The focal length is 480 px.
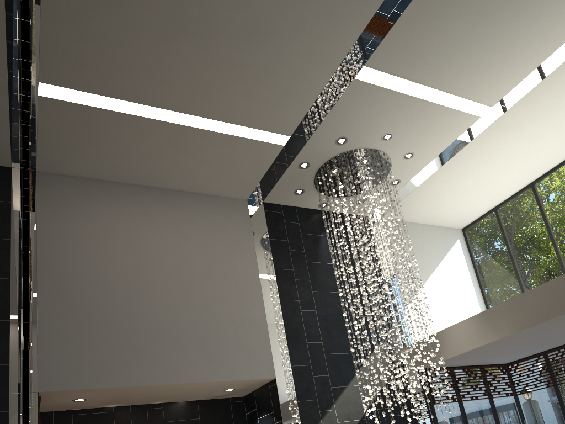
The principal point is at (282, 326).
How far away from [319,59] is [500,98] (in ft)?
9.53

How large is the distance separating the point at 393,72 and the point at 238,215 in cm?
320

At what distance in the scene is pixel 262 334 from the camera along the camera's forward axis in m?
7.37

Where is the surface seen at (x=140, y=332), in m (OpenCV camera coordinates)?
(-1.94, 0.09, 6.51)

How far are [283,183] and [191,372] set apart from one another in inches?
137

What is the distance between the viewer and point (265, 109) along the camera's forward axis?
622 cm

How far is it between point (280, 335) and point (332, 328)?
1021mm

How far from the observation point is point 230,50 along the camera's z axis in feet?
17.4

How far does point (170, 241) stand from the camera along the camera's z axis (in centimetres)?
720

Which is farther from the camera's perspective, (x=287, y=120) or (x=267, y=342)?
(x=267, y=342)

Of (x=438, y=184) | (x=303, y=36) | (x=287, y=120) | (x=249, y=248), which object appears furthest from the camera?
(x=438, y=184)

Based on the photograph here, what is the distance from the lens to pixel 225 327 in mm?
7126

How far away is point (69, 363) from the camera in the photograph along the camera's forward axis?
5962 mm

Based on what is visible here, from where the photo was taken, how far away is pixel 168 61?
5300mm

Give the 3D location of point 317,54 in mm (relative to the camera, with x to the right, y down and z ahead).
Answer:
(408, -3163, 5547)

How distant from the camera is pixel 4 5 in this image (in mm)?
4446

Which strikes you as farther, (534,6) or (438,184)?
(438,184)

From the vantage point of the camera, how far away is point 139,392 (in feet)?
21.8

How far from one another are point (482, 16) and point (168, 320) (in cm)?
537

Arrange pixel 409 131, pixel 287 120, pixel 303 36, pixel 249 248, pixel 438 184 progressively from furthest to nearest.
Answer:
1. pixel 438 184
2. pixel 249 248
3. pixel 409 131
4. pixel 287 120
5. pixel 303 36

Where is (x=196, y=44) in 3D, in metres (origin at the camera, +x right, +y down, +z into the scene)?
(-0.94, -3.05, 5.17)

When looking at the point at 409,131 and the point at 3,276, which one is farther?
the point at 409,131

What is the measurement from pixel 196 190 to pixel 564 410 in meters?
7.52
